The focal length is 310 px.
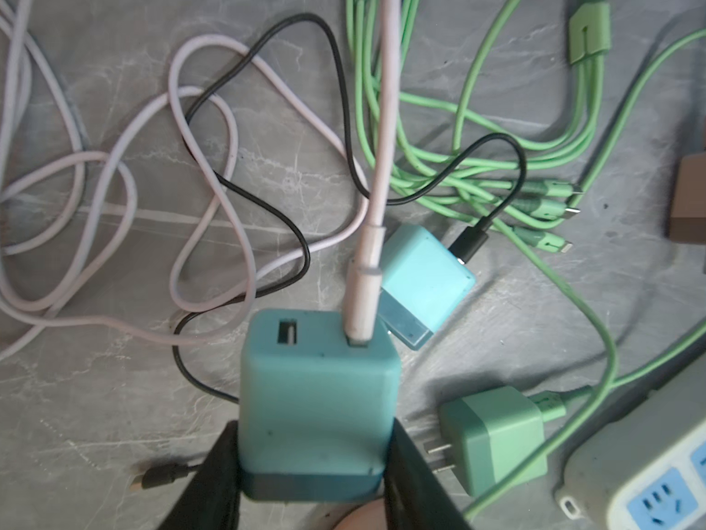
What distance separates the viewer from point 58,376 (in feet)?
0.473

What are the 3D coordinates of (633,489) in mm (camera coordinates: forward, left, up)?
(190, -150, -113)

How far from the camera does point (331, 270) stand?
165 millimetres

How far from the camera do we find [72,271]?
134 millimetres

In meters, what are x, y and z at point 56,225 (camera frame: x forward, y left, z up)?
(0.130, 0.143, 0.018)

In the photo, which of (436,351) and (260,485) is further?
(436,351)

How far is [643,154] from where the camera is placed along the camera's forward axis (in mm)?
192

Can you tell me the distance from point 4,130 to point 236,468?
0.173m

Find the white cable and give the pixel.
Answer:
(361, 285)

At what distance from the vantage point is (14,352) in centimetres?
13.3

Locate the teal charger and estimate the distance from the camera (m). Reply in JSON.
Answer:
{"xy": [319, 395], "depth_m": 0.075}

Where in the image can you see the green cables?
[590,29]

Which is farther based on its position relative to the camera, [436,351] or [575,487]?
[575,487]

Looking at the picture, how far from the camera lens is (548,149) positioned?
171 mm

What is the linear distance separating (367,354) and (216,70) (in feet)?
0.462

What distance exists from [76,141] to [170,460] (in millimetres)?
164

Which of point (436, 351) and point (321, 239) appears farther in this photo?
point (436, 351)

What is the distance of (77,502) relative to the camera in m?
0.156

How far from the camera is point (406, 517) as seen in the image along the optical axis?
0.076 metres
